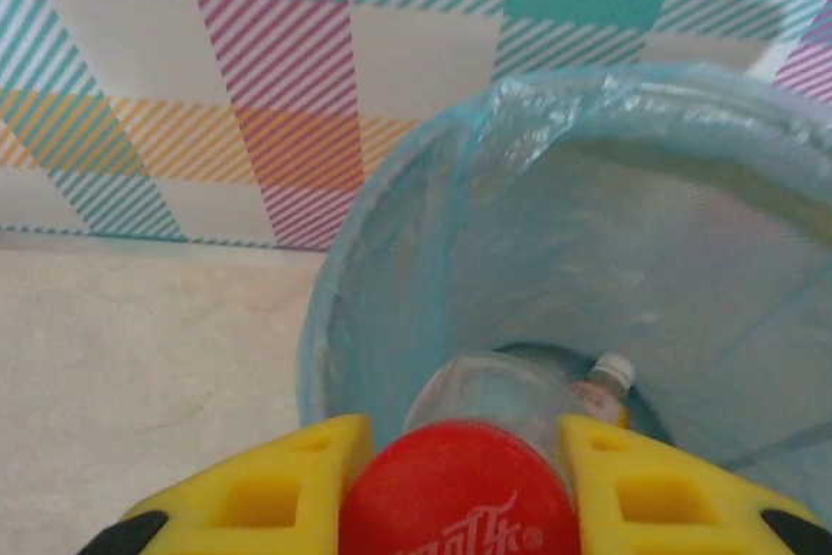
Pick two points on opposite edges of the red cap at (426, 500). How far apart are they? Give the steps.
Physical size ≈ 2.9 cm
Edge pixels: (345, 500), (568, 500)
Size in pixels = 568 - 345 = 223 px
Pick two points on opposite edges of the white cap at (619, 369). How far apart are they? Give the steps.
Physical size ≈ 2.8 cm
Edge pixels: (601, 358), (633, 379)
Size in pixels = sqrt((633 - 601)^2 + (379 - 358)^2) = 38 px
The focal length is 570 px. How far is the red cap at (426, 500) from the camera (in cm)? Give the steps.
Distance from the camera = focal length * physical size / size in pixels = 570 * 2.9 / 223 = 7.4 cm
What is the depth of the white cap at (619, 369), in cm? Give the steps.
Distance from the camera = focal length * physical size / size in pixels = 570 * 2.8 / 38 = 42.0 cm
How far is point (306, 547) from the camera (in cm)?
6.2
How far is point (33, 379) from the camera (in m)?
0.442
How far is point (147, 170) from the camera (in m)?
0.453
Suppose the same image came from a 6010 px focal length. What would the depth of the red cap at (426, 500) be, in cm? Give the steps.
Distance from the camera = focal length * physical size / size in pixels = 6010 * 2.9 / 223 = 78.2 cm
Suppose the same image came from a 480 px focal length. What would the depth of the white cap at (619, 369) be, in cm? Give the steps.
Distance from the camera = focal length * physical size / size in pixels = 480 * 2.8 / 38 = 35.4 cm
